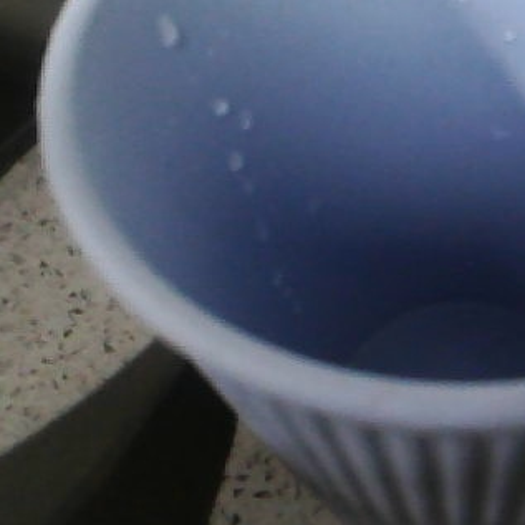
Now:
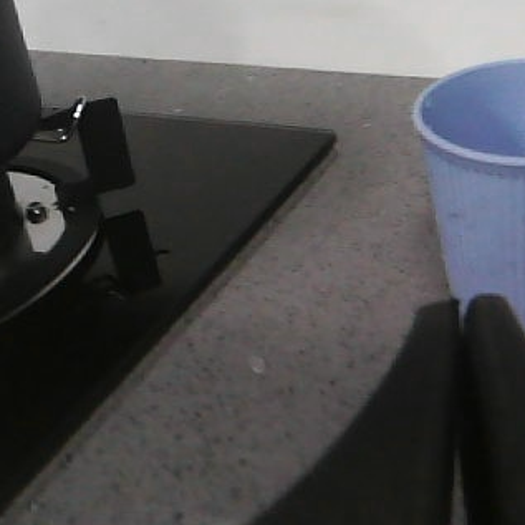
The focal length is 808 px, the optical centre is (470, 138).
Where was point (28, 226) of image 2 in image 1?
out of view
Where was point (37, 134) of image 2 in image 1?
out of view
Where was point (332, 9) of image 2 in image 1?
out of view
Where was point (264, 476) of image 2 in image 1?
out of view
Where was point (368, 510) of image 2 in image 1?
on the gripper
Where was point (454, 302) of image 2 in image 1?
on the gripper
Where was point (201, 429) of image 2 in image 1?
out of view
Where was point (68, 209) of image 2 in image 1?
out of view
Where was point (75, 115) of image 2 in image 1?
out of view
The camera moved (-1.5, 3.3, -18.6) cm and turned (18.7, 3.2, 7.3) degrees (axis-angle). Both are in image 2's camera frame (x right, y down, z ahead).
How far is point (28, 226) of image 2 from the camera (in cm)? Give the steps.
Match in image 1: out of view, so can't triangulate
Depth by eye ≈ 38.4 cm
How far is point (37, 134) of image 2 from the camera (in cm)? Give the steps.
Match in image 1: out of view, so can't triangulate
Depth by eye ≈ 38.0 cm
